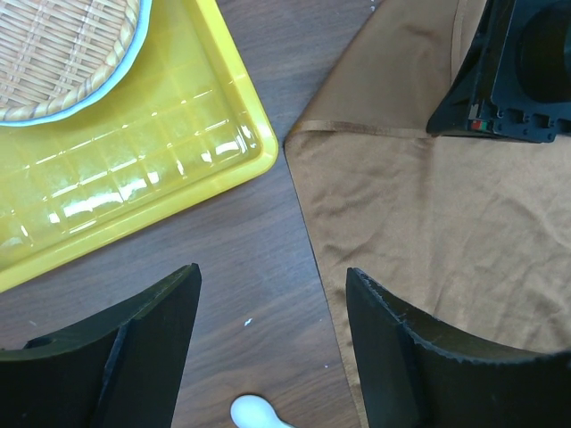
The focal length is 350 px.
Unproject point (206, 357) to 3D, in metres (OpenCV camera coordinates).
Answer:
(-0.076, 0.125, 0.308)

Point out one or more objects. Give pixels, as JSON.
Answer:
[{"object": "yellow tray", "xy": [134, 205]}]

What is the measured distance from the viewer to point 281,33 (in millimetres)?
293

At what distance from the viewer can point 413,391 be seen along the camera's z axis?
0.071m

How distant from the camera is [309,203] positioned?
0.311 meters

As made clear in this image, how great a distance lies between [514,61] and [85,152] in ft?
1.005

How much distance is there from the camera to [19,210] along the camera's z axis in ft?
0.875

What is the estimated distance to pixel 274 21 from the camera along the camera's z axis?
0.955 feet

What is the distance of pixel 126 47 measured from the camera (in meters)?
0.231

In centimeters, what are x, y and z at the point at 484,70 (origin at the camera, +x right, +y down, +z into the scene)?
(12.2, -9.2, 21.7)

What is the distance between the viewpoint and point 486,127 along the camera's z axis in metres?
0.221

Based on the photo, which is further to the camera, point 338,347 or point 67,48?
point 338,347

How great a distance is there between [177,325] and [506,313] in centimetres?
36.8

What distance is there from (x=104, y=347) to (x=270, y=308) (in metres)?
0.251

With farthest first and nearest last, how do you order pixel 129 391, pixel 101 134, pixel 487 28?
1. pixel 101 134
2. pixel 487 28
3. pixel 129 391

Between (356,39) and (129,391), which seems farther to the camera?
(356,39)

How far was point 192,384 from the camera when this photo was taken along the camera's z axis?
0.308 m

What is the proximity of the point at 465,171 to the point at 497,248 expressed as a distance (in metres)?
0.088
